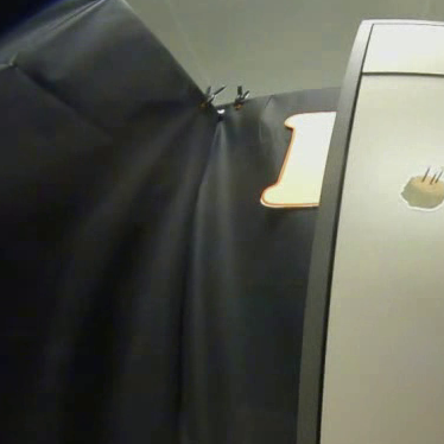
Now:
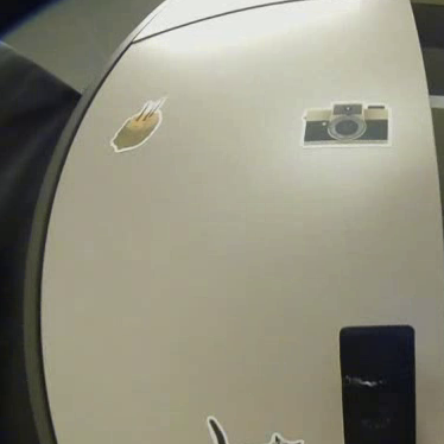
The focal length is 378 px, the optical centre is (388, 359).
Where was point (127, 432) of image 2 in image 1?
out of view
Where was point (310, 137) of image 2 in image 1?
out of view
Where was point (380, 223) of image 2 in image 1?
out of view
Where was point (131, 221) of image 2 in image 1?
[436, 281]
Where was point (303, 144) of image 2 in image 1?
out of view
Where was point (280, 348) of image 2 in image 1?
out of view
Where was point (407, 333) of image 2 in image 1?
out of view
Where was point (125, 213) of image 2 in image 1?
[428, 272]
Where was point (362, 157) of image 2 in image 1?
out of view
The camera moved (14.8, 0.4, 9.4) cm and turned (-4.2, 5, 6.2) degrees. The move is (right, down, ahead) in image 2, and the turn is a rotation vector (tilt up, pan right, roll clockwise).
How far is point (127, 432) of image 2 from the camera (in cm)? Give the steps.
Match in image 1: out of view, so can't triangulate
Depth by eye ~ 17.6 cm
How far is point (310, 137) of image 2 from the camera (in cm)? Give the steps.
Match in image 1: out of view, so can't triangulate
Depth by eye ~ 16.6 cm
